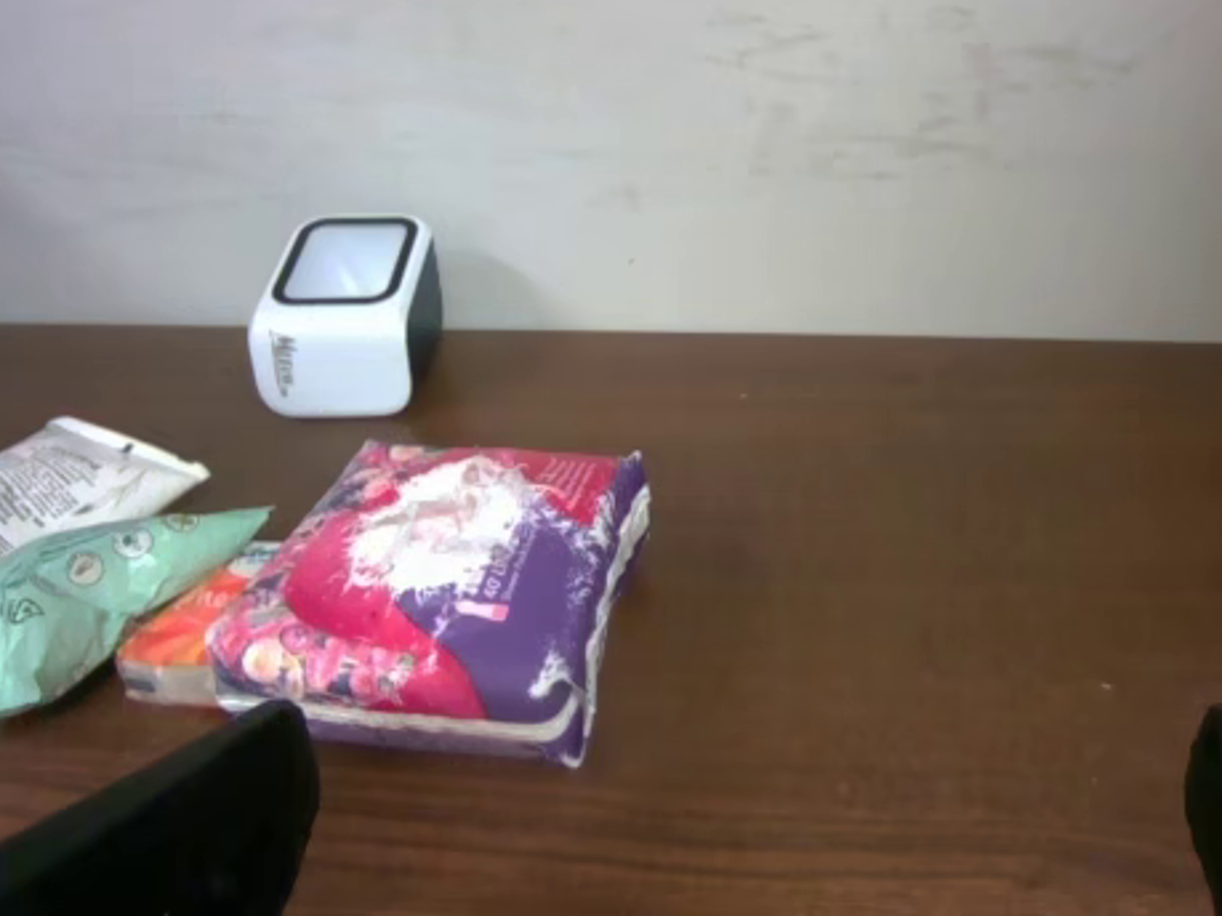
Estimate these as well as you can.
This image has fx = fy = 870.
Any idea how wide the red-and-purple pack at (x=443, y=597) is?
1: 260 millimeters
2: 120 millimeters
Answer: 2
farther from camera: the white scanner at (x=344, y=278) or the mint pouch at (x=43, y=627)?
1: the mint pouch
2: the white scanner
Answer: 2
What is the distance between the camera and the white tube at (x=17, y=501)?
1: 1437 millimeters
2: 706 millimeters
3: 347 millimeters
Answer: 3
